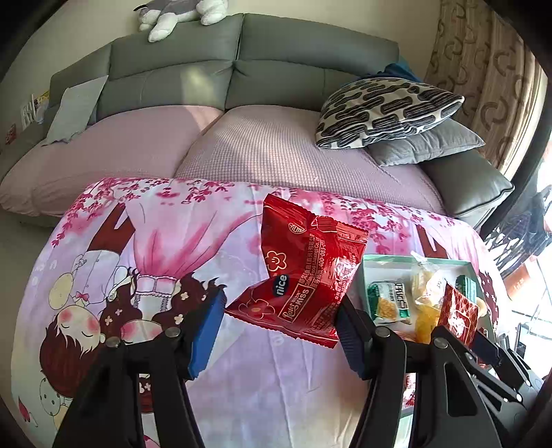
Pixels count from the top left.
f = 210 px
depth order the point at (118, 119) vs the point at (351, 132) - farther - the point at (118, 119)
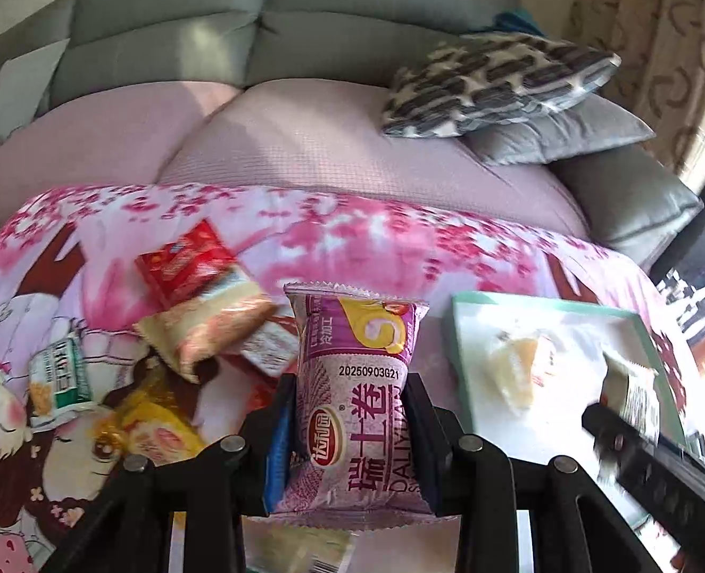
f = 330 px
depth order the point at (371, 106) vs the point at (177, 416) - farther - the point at (371, 106)
